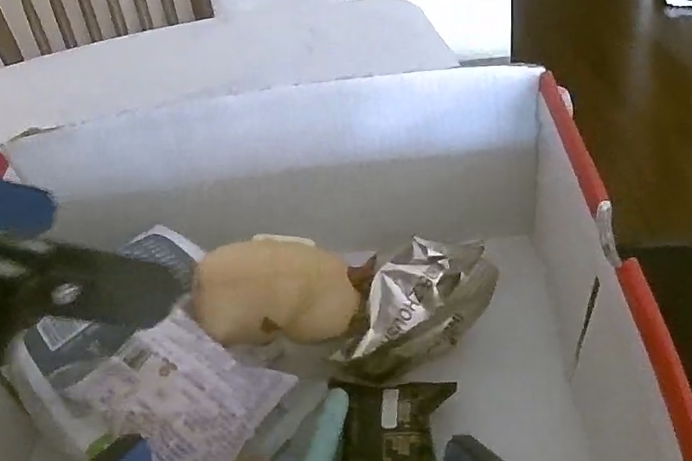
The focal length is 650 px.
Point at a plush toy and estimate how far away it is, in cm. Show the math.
Pixel: (259, 289)
Opposite edges: (274, 237), (277, 333)
Span in pixels = √((277 − 274)² + (333 − 237)²) = 96 px
Physical span ≈ 4.2 cm
Distance = focal length × physical span / span in pixels = 650 × 4.2 / 96 = 28.4 cm
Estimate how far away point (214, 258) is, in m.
0.271
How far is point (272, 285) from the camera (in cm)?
26.4
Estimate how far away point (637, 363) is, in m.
0.185
